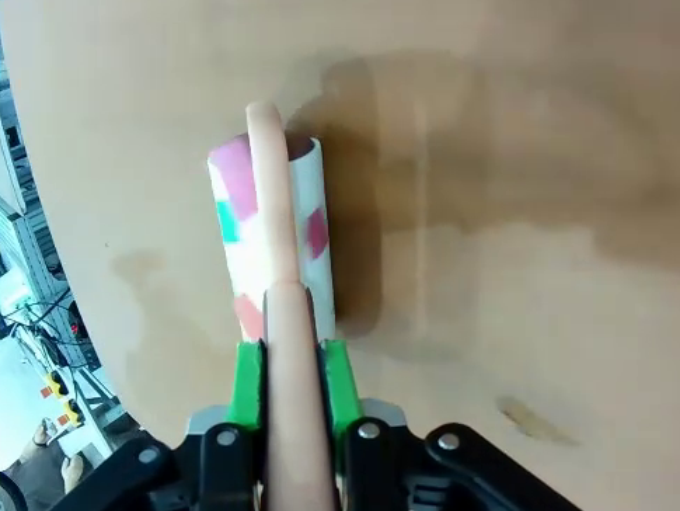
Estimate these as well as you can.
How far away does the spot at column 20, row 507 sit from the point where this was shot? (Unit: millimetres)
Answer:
around 539 millimetres
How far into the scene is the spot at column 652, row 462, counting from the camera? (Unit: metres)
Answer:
around 0.161 metres
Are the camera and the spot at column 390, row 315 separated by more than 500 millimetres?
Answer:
no
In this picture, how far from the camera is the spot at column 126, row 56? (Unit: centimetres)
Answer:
around 27.9 centimetres
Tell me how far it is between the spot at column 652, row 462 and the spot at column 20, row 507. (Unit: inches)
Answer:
around 28.5 inches
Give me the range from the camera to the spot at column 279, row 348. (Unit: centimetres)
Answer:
around 14.1 centimetres
